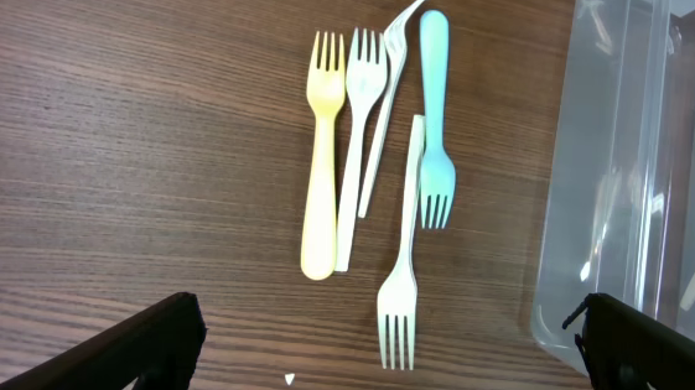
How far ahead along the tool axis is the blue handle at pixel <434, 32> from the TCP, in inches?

approx. 9.3 in

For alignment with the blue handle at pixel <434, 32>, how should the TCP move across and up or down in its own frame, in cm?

right by 2.9 cm, then up by 3.4 cm

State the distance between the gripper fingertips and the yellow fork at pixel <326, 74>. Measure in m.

approx. 0.204 m

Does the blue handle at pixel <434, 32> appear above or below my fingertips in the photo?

above

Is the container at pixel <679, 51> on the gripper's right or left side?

right

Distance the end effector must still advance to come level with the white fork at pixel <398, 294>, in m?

approx. 0.130 m

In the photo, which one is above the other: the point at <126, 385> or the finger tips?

the finger tips

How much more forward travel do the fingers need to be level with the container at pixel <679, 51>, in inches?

approx. 11.8 in

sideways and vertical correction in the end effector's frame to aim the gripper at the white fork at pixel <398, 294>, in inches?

right by 0.1 in, then down by 4.6 in

